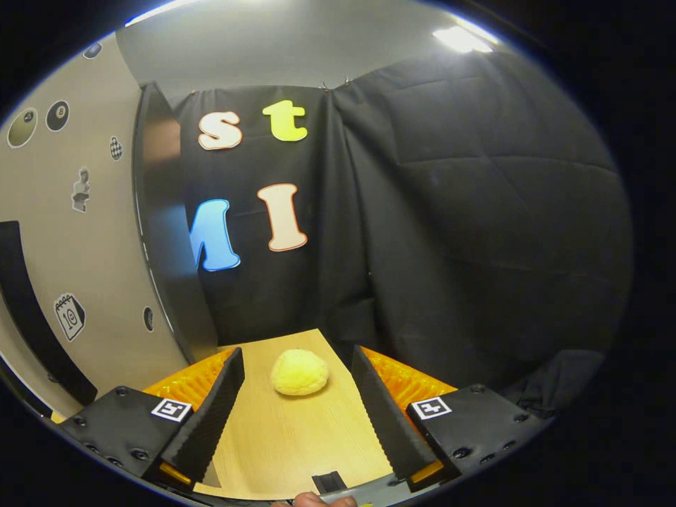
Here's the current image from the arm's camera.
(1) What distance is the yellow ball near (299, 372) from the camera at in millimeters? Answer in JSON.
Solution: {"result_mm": 215}
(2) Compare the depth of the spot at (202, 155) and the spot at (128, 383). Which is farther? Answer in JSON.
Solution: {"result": "spot at (202, 155)"}
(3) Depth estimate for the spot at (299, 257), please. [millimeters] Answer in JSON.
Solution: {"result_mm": 366}
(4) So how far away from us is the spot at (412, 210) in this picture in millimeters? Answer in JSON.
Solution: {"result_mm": 320}
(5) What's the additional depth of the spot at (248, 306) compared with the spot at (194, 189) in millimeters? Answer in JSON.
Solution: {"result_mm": 58}
